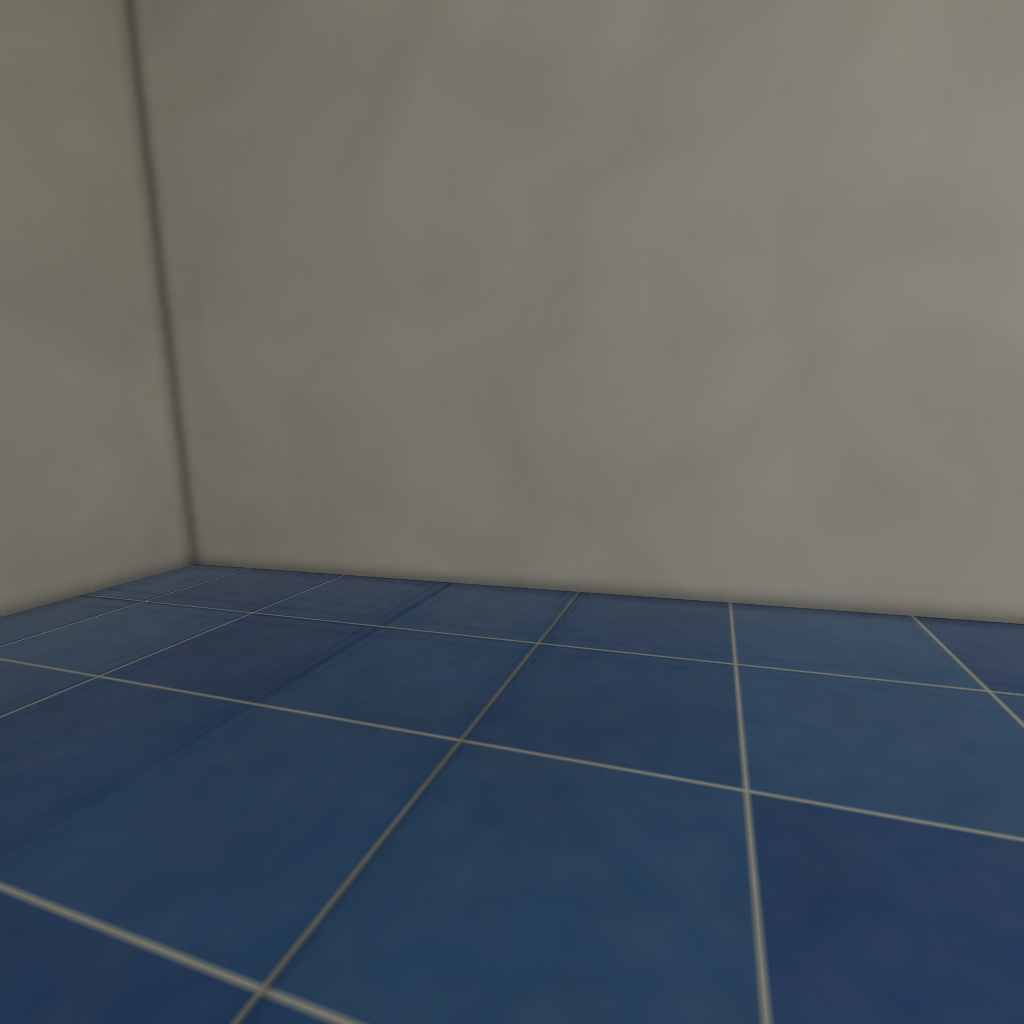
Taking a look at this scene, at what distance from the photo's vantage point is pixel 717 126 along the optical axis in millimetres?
980

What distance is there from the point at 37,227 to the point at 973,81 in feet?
5.734

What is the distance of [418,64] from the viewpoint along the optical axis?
3.746ft

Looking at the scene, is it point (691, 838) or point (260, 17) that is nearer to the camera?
point (691, 838)

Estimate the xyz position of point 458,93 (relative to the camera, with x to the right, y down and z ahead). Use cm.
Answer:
(-10.8, -84.1, 112.3)

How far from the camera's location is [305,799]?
54.2 cm

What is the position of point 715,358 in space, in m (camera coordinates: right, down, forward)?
(0.378, -0.285, 1.037)

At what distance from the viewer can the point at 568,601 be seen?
1.131 metres

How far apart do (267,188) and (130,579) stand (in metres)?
1.003

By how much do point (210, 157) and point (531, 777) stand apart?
1557mm

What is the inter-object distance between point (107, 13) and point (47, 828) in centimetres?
174.5

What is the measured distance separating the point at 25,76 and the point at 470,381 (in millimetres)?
1112

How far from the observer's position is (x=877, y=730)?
632 millimetres

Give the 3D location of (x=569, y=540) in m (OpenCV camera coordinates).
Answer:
(0.122, 0.060, 1.185)

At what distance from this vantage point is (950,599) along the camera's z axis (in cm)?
96.9

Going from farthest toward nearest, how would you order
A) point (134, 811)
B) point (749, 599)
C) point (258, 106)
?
1. point (258, 106)
2. point (749, 599)
3. point (134, 811)

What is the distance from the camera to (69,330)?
49.20 inches

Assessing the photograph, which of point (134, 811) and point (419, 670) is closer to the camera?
point (134, 811)

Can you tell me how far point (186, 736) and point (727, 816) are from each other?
60.2cm

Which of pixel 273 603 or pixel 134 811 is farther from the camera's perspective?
pixel 273 603

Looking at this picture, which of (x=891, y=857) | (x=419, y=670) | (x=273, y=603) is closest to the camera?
(x=891, y=857)

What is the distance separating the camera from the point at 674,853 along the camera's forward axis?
0.460m

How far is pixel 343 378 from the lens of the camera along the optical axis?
1313 mm
